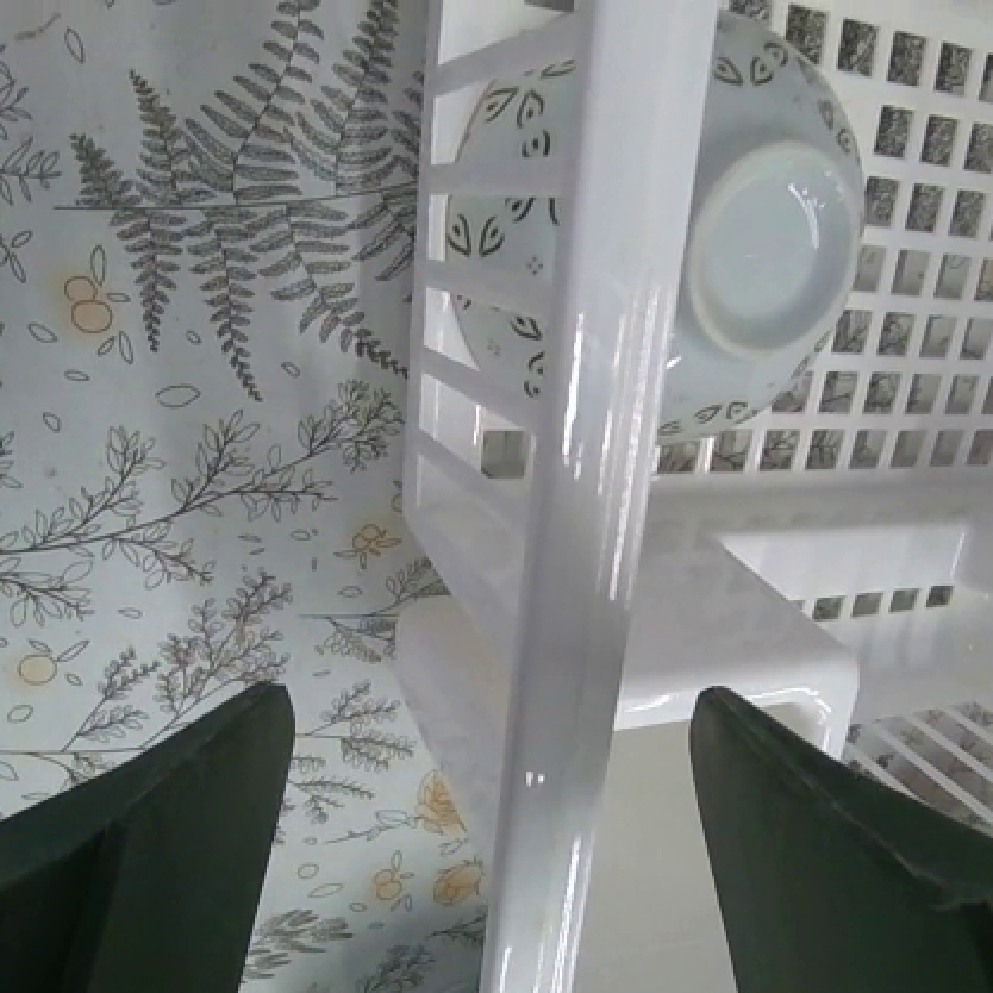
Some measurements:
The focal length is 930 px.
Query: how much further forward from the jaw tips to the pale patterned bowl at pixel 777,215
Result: 4.7in
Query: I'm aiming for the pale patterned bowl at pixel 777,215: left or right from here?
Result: Right
